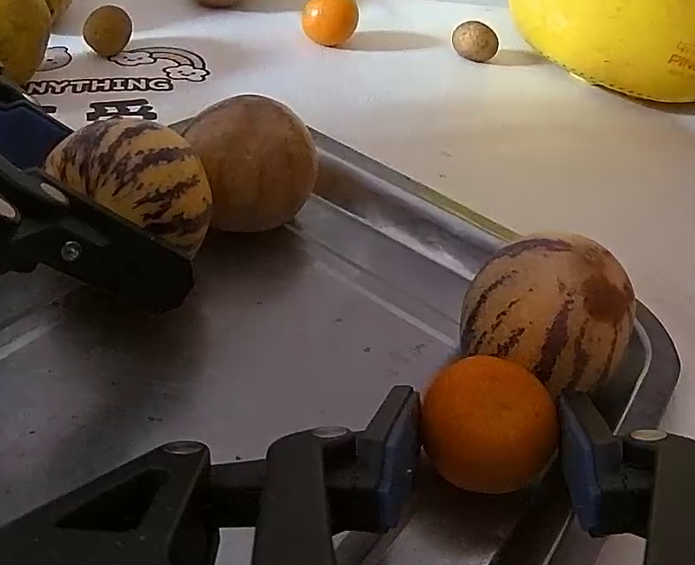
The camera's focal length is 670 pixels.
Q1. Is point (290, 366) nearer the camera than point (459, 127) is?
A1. Yes.

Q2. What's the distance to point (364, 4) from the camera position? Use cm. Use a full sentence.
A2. Point (364, 4) appears at a camera distance of 45.6 centimetres.

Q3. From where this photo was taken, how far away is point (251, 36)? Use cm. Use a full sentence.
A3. The distance from the camera to point (251, 36) is 38.0 centimetres.

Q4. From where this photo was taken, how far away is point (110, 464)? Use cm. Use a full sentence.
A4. Point (110, 464) has a depth from the camera of 15.3 centimetres.

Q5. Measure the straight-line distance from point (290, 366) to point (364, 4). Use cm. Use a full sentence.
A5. Point (364, 4) lies at a distance from point (290, 366) of about 35.0 centimetres.

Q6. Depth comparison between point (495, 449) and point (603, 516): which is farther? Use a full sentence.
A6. Between point (603, 516) and point (495, 449), the one that lies farther from the camera is point (495, 449).

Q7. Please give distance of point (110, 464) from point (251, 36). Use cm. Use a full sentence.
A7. The segment joining point (110, 464) and point (251, 36) has a length of 29.5 centimetres.

